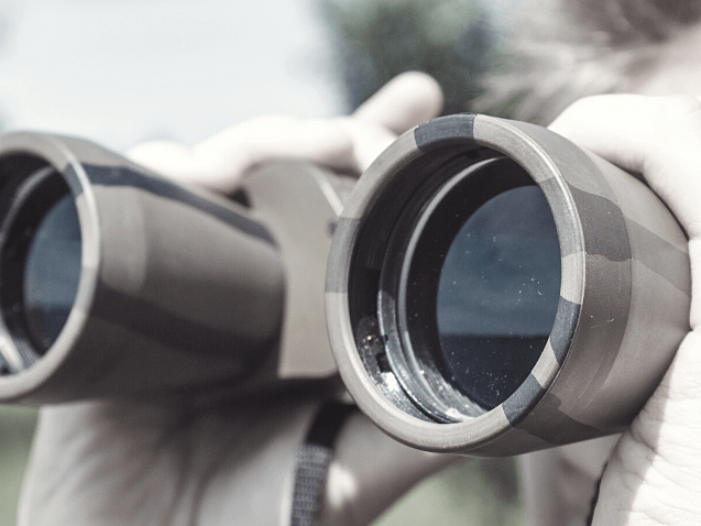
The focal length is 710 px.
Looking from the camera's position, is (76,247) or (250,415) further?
(250,415)

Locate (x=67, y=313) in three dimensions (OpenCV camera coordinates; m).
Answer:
(-0.24, 0.04, 0.61)

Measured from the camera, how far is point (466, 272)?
46cm

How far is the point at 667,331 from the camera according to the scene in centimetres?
40

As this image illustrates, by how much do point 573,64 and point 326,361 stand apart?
0.46 m

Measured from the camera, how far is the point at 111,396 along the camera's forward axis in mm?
591

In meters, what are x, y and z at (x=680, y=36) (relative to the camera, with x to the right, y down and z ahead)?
(0.35, -0.24, 0.76)

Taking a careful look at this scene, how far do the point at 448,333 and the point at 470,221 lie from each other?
0.25ft

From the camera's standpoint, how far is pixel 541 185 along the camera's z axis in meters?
0.35

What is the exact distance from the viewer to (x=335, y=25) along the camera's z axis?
663cm

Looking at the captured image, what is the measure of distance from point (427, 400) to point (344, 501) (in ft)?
1.17

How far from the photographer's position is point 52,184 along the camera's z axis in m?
0.66

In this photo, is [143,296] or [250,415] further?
[250,415]

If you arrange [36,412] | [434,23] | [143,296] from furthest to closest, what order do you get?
[434,23] > [36,412] > [143,296]

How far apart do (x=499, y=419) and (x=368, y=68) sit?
6123 millimetres

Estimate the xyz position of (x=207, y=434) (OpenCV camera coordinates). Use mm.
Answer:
(-169, 202, 842)

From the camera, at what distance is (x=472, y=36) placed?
5407 mm

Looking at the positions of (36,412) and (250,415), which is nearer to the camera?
(250,415)

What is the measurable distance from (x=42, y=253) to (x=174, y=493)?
33 cm

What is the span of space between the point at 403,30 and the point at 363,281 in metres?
6.27

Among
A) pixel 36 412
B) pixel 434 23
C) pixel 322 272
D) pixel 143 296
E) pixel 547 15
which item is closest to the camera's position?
pixel 143 296

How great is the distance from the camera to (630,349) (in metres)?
0.37

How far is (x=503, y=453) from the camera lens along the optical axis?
388 millimetres
